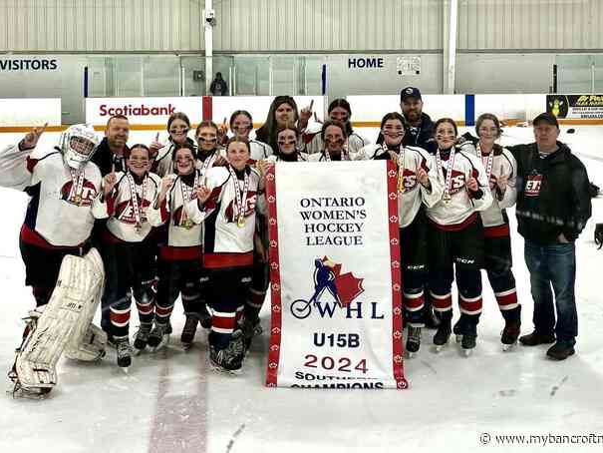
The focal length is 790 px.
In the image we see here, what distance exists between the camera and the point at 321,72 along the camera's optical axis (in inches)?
737

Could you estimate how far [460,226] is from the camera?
3995mm

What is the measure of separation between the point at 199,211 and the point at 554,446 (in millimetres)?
1856

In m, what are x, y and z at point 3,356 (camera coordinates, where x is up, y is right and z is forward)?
(-0.68, -1.56, 4.10)

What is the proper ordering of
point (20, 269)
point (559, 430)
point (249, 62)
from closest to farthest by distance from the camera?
1. point (559, 430)
2. point (20, 269)
3. point (249, 62)

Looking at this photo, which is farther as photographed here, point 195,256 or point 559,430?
point 195,256

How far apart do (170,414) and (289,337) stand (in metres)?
0.73

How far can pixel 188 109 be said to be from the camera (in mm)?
15398

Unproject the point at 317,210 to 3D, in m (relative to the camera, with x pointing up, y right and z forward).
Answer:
(0.08, 0.08, 3.78)

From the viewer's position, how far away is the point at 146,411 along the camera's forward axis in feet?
11.0

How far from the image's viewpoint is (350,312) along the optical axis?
12.3ft

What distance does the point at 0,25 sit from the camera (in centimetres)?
1890

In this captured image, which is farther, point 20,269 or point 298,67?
point 298,67

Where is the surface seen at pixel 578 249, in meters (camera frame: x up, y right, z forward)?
(-0.19, 2.25, 6.40)

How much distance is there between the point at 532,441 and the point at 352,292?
3.60 feet

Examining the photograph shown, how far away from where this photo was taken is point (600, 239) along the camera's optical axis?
6449 mm

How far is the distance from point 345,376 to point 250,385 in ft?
1.46

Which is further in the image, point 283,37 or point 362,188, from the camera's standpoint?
point 283,37

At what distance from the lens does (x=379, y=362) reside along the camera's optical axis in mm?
3692

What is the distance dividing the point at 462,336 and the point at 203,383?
1406mm

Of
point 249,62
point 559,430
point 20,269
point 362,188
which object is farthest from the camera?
point 249,62

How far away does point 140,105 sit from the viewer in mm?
15461

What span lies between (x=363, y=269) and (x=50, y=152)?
63.2 inches
